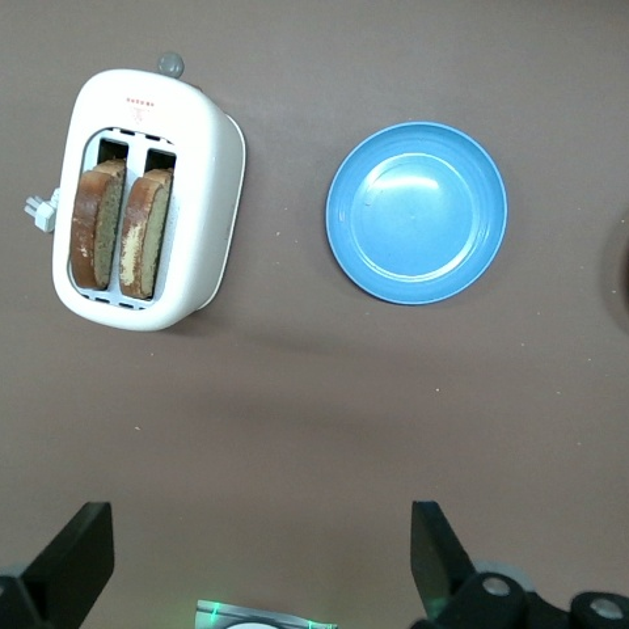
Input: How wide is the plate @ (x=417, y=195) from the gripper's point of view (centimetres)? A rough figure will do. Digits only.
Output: 20
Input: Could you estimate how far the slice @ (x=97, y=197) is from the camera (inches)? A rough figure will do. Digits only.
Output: 15
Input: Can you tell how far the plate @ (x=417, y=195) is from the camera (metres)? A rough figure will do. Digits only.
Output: 0.57
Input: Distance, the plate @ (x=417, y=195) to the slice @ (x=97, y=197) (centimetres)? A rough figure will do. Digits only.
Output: 34
